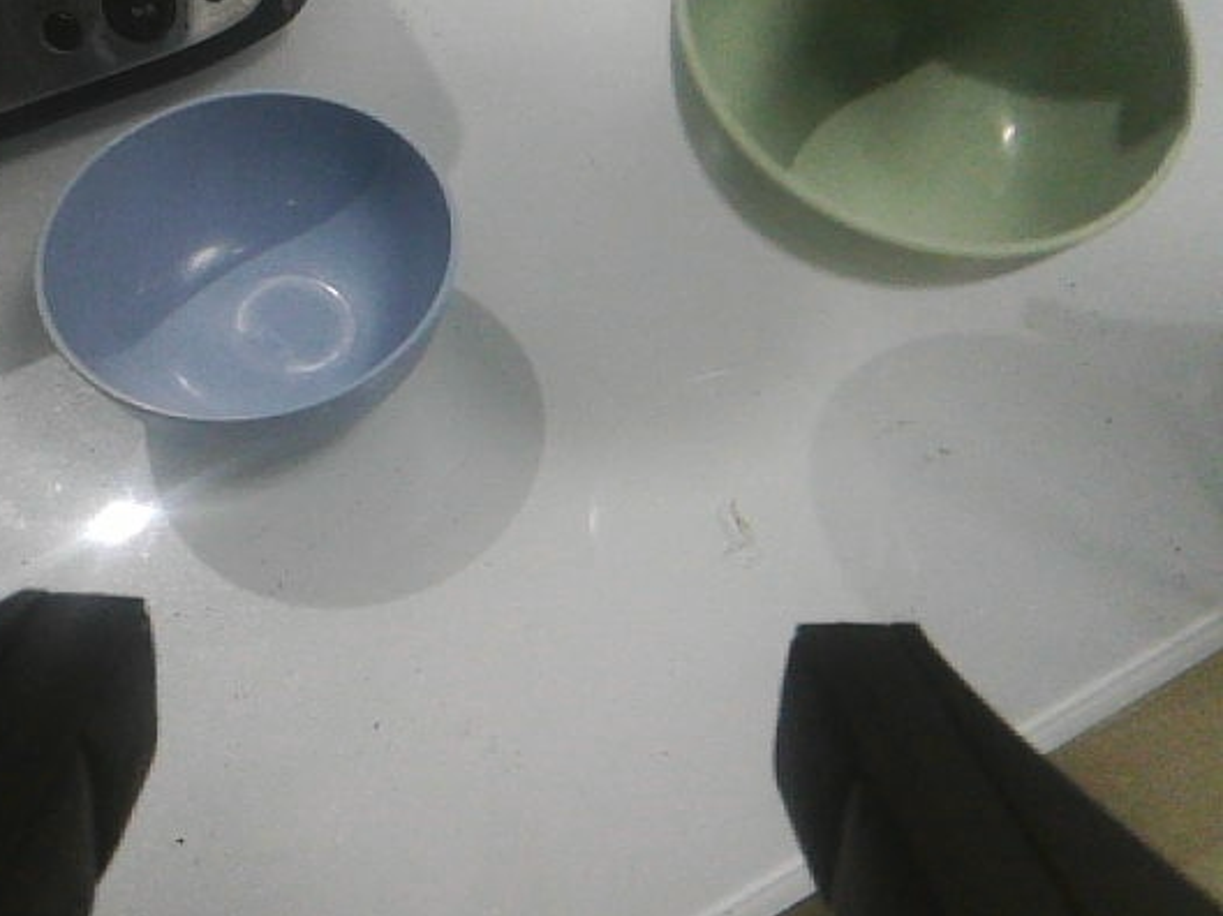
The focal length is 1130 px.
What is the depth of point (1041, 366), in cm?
40.1
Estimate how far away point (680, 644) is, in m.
0.352
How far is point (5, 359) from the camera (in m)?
0.413
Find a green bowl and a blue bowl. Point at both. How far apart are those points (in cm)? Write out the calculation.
Green bowl: pixel (988, 116), depth ≈ 31.7 cm
Blue bowl: pixel (243, 262), depth ≈ 42.8 cm
Offset across the image ≈ 23.2 cm
Depth offset = 42.8 - 31.7 = 11.1 cm
Distance = sqrt(offset across the image^2 + depth offset^2) = sqrt(23.2^2 + 11.1^2) = 25.7 cm
